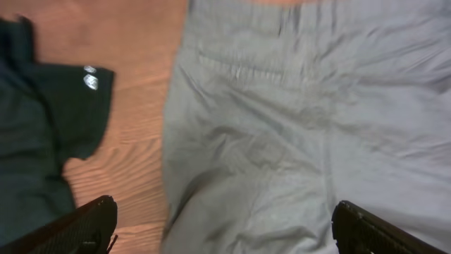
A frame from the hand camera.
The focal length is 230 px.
Prompt: L/R offset to the black T-shirt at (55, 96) from the tips (cm)? Leave out the unit. Count right as positive.
Response: -26.5

Prompt: What's the left-right separation from the fingertips to the grey garment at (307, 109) (cm)? Leave out the unit. Count right as positive.
Response: 12.5

